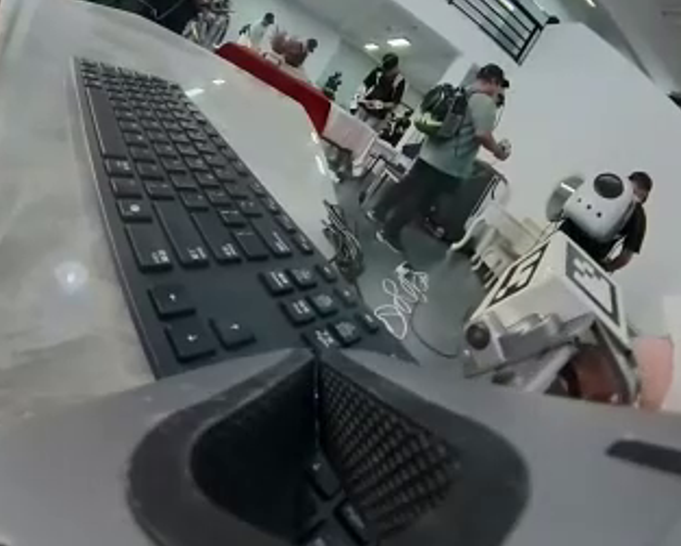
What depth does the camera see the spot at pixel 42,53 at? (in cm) 22.4 cm
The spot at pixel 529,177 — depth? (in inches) 148.0 in
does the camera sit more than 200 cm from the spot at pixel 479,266 yes
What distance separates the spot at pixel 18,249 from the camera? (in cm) 10.7 cm
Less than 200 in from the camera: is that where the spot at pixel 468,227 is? yes
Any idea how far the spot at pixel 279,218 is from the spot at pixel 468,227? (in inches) 158.7 in
